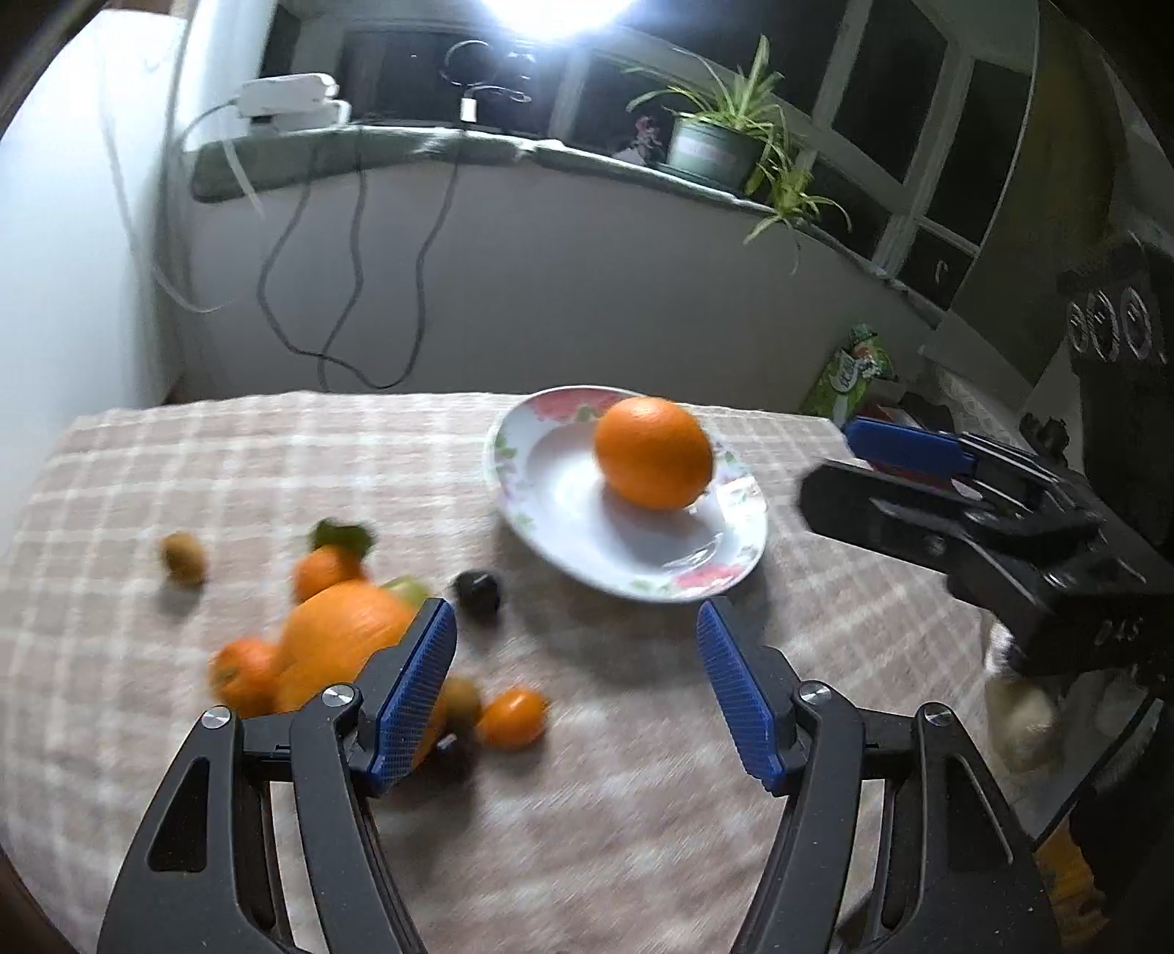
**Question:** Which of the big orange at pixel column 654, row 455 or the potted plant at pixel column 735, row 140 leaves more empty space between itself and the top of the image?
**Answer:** The big orange

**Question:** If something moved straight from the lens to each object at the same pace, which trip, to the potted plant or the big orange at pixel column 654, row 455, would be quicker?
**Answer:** The big orange

